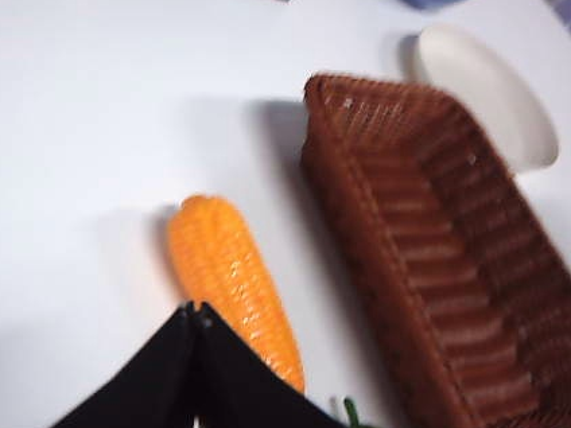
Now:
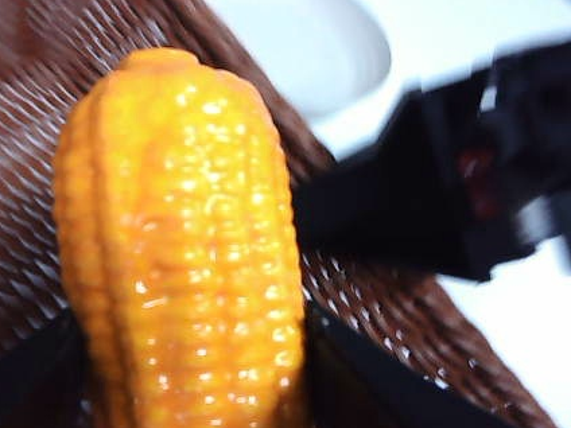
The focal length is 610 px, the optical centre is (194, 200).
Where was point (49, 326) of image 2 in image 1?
on the gripper
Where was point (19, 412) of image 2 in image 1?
on the gripper
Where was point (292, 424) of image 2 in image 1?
moved
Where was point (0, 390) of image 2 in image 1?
on the gripper
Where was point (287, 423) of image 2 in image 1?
moved
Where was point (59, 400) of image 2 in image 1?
on the gripper
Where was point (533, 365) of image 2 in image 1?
out of view
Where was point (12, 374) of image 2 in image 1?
on the gripper
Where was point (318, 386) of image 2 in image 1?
on the gripper
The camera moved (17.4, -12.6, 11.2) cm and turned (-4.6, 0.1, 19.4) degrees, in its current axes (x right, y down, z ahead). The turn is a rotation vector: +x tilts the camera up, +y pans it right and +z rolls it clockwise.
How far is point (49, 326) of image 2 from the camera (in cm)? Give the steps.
Same point in image 1: it moves with the camera, so can't triangulate
Depth ≈ 11.7 cm
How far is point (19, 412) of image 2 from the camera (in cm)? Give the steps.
Same point in image 1: it moves with the camera, so can't triangulate
Depth ≈ 9.2 cm
